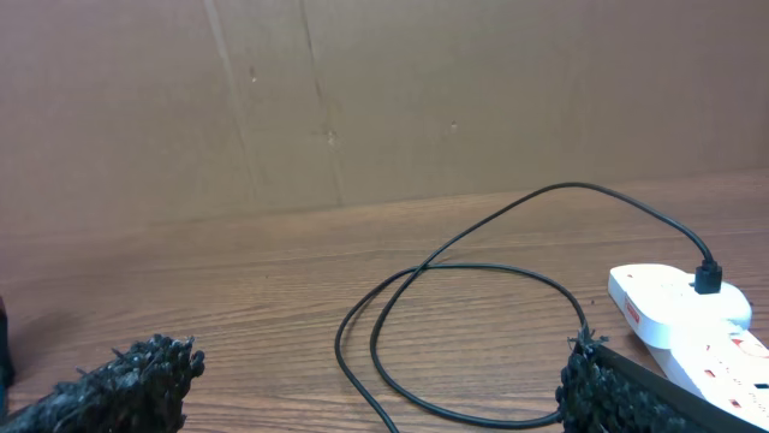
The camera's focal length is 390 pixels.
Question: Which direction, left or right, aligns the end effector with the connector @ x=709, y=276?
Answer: right

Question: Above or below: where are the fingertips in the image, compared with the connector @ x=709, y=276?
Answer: below

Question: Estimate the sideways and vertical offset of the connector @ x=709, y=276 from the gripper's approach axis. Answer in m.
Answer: right 0.224 m, down 0.077 m

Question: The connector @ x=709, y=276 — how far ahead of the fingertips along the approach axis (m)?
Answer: 0.153 m

